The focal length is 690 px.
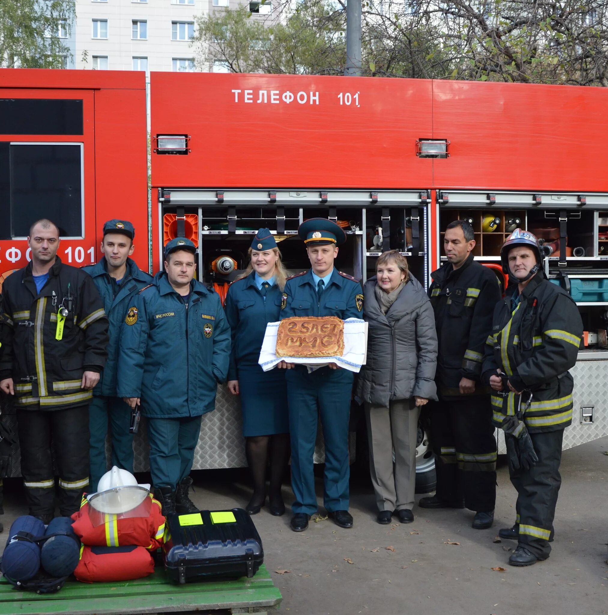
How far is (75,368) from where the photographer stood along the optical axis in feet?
14.3

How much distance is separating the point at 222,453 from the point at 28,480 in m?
1.31

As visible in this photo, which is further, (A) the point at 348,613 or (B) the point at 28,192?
(B) the point at 28,192

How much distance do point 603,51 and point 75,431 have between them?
33.0 feet

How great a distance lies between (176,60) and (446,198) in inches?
1489

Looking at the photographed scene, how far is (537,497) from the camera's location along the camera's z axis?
3.88m

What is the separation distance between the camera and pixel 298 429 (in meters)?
4.57

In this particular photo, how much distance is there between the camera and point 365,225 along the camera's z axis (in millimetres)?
5289

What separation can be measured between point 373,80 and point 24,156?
2.59 meters

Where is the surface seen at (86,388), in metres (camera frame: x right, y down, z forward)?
(-1.39, 0.52, 4.41)

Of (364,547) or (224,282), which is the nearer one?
(364,547)

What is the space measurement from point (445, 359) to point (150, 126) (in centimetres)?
265

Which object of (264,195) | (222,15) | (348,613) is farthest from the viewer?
(222,15)

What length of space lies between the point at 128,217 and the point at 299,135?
138cm

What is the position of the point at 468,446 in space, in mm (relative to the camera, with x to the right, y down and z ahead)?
(1111, 941, 4664)

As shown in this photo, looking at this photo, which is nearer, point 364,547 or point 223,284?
point 364,547

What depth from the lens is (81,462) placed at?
4426 millimetres

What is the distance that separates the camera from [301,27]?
1262 centimetres

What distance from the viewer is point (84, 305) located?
4.40 m

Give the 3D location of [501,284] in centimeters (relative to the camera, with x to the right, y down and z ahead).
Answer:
(162, -19, 565)

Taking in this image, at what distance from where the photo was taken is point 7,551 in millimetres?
3076

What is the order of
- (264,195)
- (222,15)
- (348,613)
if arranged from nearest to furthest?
(348,613) → (264,195) → (222,15)

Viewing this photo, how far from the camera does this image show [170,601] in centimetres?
305
